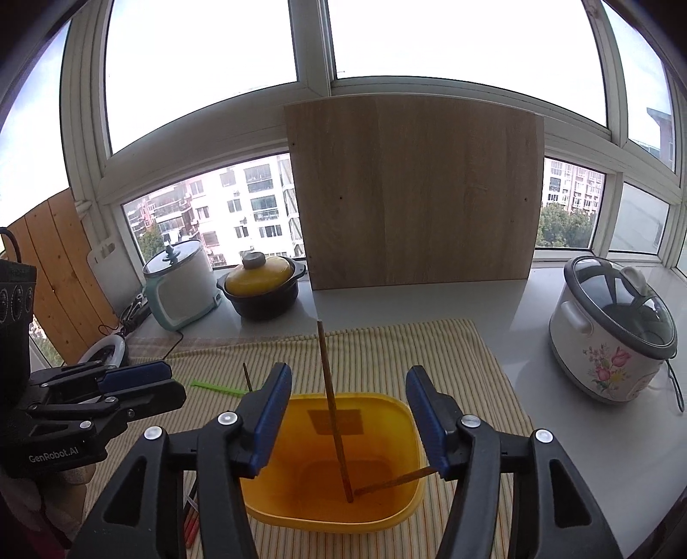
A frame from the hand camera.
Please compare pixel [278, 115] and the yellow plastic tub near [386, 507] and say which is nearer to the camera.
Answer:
The yellow plastic tub near [386, 507].
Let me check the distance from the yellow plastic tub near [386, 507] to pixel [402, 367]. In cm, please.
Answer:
21.9cm.
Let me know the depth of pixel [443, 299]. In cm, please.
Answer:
53.4cm.
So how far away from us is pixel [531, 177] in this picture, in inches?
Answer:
16.9in.
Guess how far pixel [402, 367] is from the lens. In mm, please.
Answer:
400mm.
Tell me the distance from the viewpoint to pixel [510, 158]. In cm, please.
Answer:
41.7cm.
